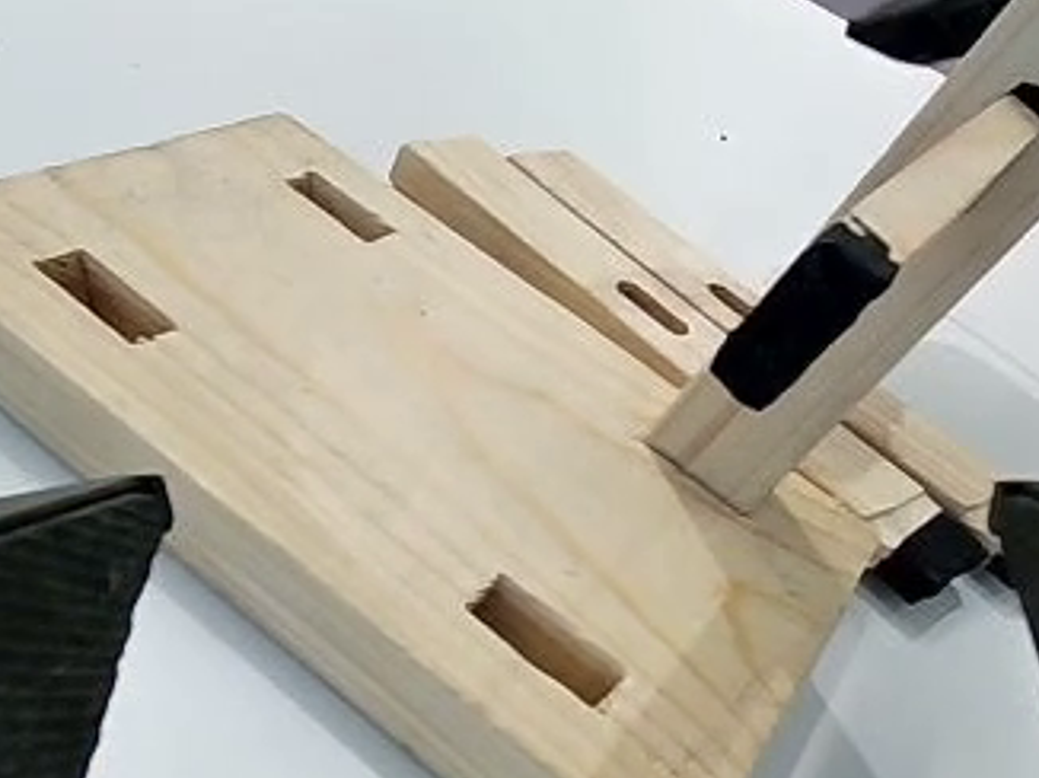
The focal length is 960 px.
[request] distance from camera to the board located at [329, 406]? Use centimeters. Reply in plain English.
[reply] The distance from the camera to the board located at [329, 406] is 23.3 cm.
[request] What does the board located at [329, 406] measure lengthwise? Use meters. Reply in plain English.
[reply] Along its longest axis, the board located at [329, 406] measures 0.232 m.
